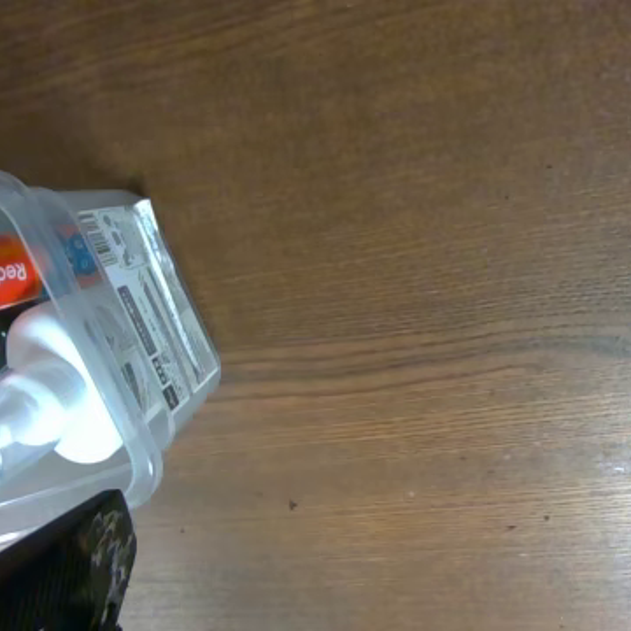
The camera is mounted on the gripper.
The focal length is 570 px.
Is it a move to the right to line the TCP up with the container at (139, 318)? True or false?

false

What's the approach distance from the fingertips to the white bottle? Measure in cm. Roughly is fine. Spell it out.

eight centimetres

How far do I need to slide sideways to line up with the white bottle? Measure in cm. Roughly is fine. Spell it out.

left: eleven centimetres

